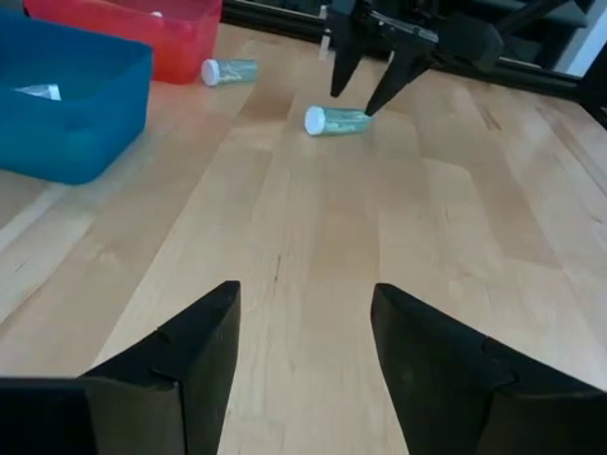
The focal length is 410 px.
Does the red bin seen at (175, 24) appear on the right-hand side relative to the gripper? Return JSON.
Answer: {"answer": false}
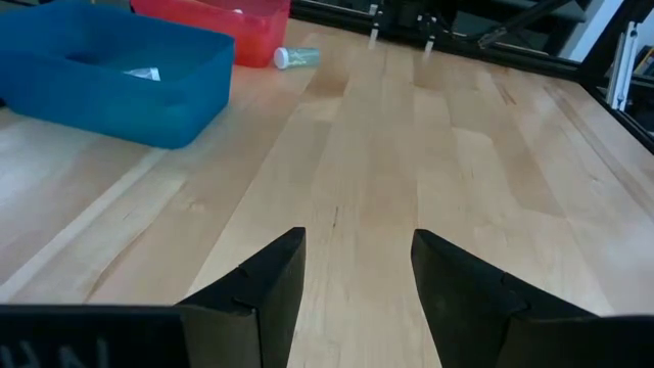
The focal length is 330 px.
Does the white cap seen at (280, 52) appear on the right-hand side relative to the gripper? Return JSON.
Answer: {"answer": false}
